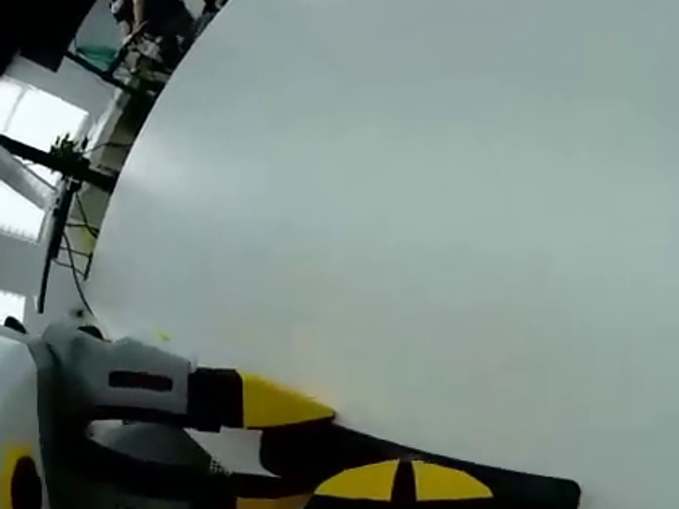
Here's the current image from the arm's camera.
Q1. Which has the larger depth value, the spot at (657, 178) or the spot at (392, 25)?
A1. The spot at (392, 25).

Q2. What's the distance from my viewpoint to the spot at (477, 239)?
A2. 141mm.

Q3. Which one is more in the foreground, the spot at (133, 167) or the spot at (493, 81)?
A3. The spot at (493, 81).

